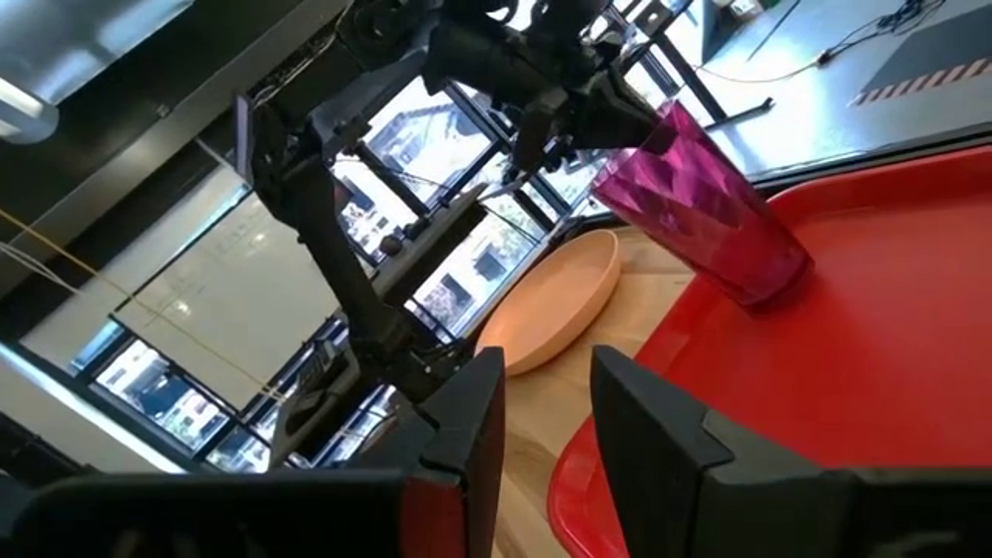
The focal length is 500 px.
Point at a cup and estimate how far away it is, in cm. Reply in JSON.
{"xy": [679, 192], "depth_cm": 33.6}
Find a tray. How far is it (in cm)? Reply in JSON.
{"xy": [853, 374], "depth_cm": 29.3}
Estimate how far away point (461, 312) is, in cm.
331.6
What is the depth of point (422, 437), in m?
0.065
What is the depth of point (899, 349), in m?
0.282
